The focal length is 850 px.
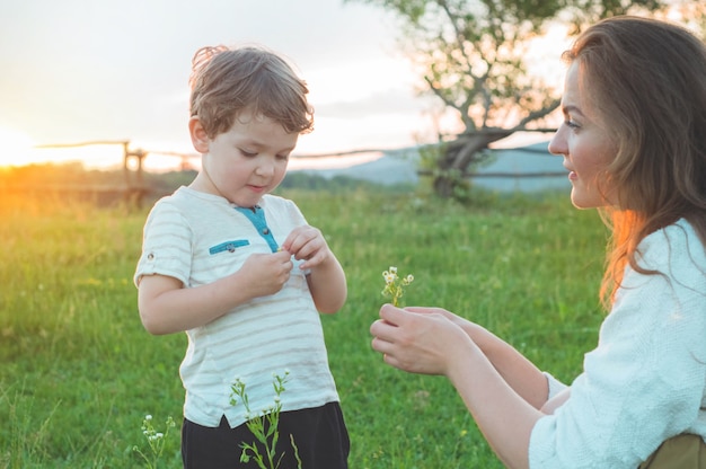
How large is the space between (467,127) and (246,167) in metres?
13.4

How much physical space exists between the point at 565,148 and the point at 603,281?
40 centimetres

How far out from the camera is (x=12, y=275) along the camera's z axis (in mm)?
5895

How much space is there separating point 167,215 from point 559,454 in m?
1.19

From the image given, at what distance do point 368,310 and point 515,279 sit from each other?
1.51m

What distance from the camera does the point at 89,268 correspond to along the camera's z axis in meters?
6.84

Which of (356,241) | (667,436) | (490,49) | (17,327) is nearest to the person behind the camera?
(667,436)

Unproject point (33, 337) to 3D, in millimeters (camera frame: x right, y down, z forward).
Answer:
(-1853, 598, 4938)

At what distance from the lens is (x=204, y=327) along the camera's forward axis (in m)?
2.32

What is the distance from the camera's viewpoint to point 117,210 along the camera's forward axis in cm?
1239

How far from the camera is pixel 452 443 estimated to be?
368cm

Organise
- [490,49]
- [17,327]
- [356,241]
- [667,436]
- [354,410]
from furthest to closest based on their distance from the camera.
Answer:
[490,49], [356,241], [17,327], [354,410], [667,436]

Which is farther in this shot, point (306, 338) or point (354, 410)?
point (354, 410)

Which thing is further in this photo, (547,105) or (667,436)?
(547,105)

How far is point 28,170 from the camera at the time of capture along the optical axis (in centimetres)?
1541

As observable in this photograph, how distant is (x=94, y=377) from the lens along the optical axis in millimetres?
4500

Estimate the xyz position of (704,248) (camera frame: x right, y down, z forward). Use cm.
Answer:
(76, 3, 183)

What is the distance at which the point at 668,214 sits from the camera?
190 centimetres

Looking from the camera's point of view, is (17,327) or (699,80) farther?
(17,327)

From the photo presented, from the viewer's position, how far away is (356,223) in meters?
9.55

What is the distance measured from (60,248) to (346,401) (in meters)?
4.14

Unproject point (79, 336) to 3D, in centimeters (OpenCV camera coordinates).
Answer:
(-160, 60, 497)

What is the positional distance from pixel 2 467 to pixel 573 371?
9.30 feet
